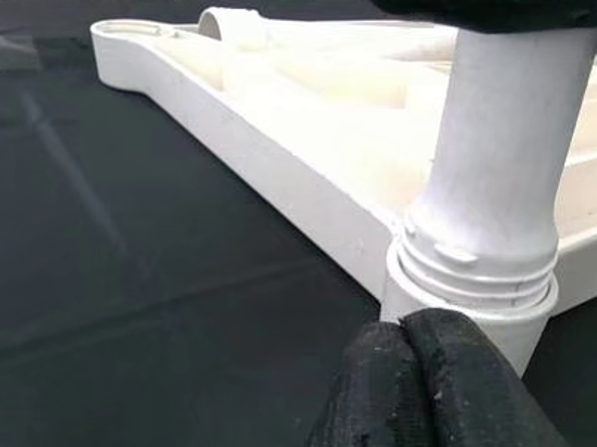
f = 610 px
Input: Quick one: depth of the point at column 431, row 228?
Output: Approx. 5.6 inches
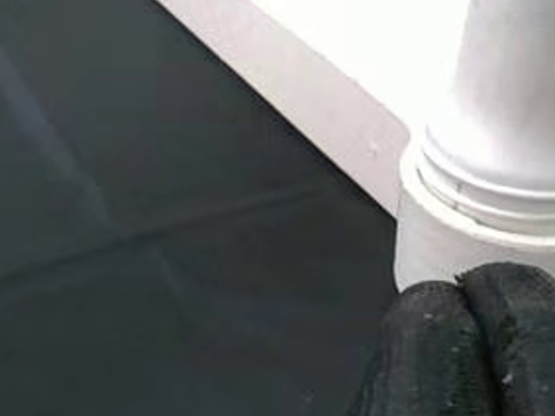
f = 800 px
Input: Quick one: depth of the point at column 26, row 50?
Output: Approx. 11.7 inches
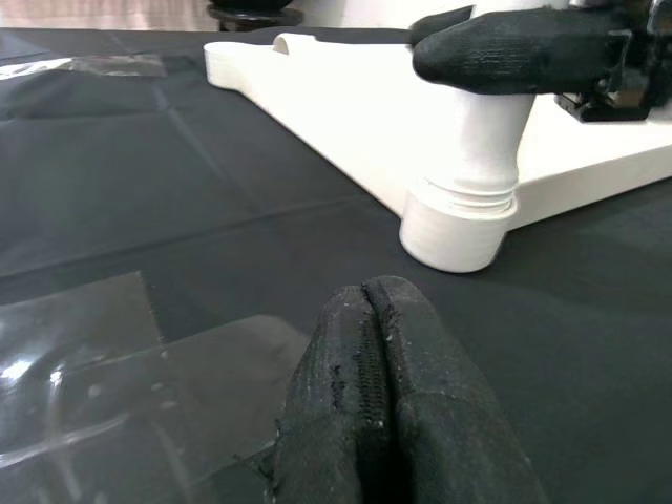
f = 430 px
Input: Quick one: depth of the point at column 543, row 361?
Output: Approx. 8.1 inches
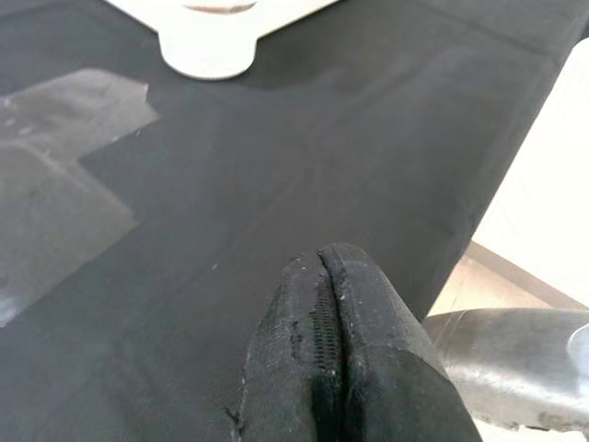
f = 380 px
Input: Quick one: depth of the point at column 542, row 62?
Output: Approx. 13.7 inches
